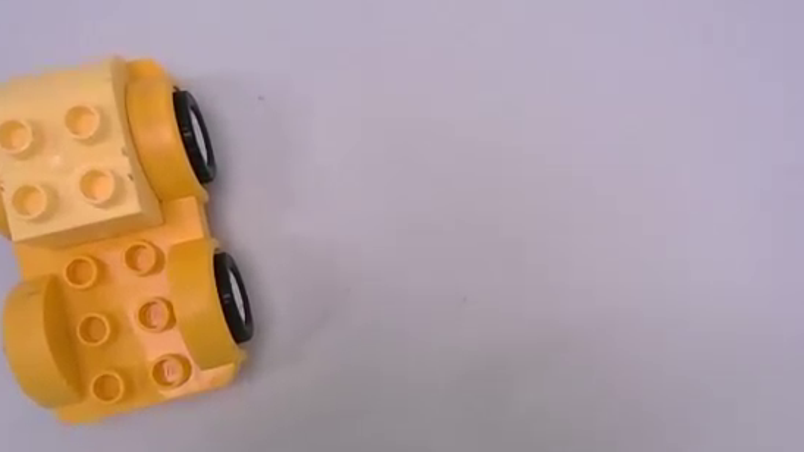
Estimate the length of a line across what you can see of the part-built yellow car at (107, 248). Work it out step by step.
Actual size ≈ 9.0 cm
Opposite edges: (65, 70), (146, 406)
Size in pixels = √((146 − 65)² + (406 − 70)²) = 346 px
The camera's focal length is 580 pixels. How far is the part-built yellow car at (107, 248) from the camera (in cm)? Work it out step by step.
Distance = focal length × actual size / size in pixels = 580 × 9.0 / 346 = 15.1 cm
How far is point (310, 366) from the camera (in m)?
0.179
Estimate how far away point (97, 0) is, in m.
0.179
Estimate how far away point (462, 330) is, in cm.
18.3
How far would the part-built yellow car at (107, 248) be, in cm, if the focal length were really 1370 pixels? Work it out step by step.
Distance = focal length × actual size / size in pixels = 1370 × 9.0 / 346 = 35.6 cm
